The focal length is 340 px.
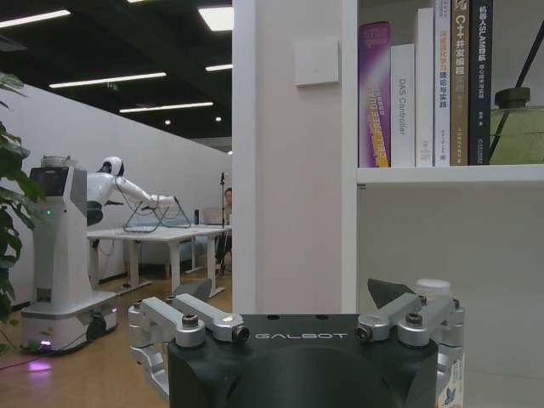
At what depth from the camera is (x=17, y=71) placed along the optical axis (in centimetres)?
598.7

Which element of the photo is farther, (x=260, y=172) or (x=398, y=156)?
(x=260, y=172)

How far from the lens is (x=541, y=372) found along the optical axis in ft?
1.84

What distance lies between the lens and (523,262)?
22.18 inches

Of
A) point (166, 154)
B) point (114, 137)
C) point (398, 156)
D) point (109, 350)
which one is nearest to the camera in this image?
point (398, 156)

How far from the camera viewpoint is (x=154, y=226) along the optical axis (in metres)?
3.48

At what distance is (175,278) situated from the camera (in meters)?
2.94

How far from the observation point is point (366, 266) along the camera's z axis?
633 millimetres

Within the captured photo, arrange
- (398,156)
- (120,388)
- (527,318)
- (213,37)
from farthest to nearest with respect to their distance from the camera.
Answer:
1. (213,37)
2. (120,388)
3. (527,318)
4. (398,156)

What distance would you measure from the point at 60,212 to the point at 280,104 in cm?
209.2

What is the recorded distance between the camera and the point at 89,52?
606.1 cm

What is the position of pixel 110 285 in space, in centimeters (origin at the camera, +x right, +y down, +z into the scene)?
(-188.5, 91.3, 394.6)

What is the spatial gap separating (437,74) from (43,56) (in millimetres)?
7020

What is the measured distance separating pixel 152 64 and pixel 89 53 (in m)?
1.22

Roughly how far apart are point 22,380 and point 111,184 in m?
1.41

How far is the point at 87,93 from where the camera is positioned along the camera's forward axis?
6874 millimetres

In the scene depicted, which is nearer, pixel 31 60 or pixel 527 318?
pixel 527 318

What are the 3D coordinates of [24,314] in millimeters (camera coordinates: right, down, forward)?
(-1584, 689, 2146)

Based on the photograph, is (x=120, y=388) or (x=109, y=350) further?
(x=109, y=350)

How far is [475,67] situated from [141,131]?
484.7 cm

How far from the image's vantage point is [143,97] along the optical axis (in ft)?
21.85

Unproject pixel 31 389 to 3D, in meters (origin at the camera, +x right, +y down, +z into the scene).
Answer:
(-1.307, 0.998, 1.833)

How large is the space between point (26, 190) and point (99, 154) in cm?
225.8
